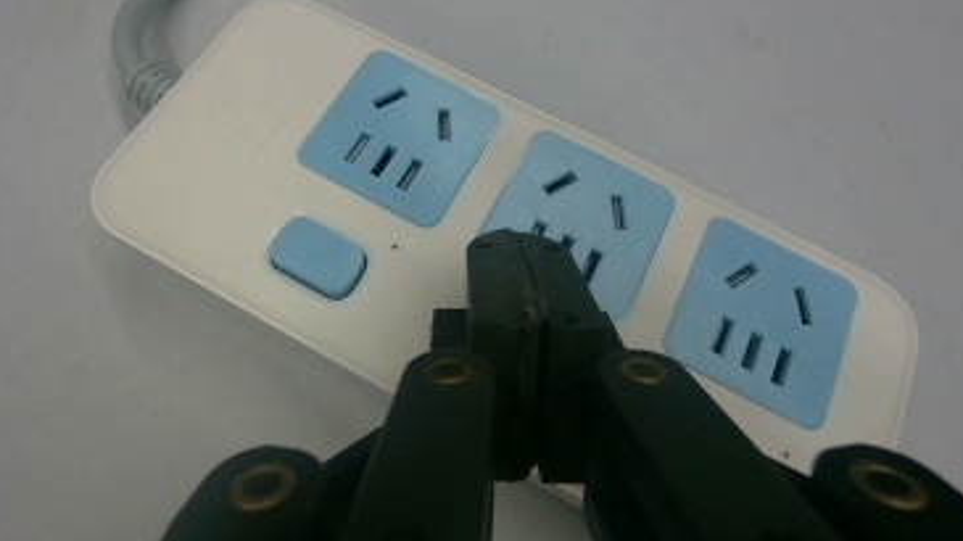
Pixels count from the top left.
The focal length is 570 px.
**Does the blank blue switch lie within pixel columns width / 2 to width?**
no

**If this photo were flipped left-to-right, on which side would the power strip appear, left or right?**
right

